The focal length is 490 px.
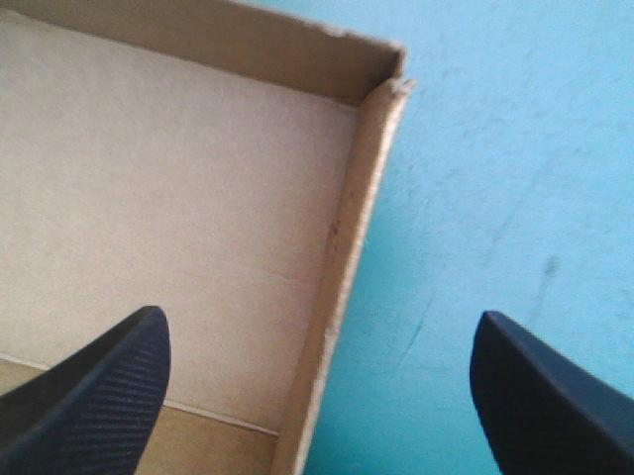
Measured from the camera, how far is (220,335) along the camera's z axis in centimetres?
26.0

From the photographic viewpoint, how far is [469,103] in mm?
245

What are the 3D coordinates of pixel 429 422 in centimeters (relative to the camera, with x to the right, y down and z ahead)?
(6.0, 11.0, 26.1)

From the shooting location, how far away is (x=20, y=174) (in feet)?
0.84

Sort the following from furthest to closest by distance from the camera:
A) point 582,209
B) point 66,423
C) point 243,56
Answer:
point 582,209 → point 243,56 → point 66,423

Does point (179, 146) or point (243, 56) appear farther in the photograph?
point (179, 146)

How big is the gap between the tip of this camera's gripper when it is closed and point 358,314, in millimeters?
139

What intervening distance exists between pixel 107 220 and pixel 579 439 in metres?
0.24

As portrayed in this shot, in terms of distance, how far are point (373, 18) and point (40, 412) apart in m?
0.22

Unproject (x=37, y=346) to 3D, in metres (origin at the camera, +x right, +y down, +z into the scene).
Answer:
(-0.148, 0.071, 0.263)

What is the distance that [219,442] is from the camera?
248 mm

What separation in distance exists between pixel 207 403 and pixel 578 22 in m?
0.27

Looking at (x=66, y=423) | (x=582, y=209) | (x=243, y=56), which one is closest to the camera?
(x=66, y=423)

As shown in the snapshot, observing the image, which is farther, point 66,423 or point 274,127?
point 274,127

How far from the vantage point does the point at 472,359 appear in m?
0.12

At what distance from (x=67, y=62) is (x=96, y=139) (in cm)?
4.0

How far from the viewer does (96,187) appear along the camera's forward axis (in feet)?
0.84

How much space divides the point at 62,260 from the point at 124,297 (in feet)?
0.12

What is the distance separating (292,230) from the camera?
255 mm

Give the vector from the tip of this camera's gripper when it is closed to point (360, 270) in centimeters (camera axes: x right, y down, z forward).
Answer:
(2.2, -0.3, 13.4)

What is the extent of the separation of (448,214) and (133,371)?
18.7 cm

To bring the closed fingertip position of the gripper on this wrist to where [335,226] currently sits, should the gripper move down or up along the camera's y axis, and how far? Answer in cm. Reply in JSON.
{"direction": "up", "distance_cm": 2.6}

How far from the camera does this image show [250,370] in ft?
0.86

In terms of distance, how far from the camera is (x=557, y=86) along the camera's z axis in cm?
24.3

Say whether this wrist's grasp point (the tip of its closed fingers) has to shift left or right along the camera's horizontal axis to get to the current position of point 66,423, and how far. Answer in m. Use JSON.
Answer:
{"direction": "left", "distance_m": 0.039}

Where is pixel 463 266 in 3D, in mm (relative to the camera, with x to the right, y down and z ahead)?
(76, 27, 254)
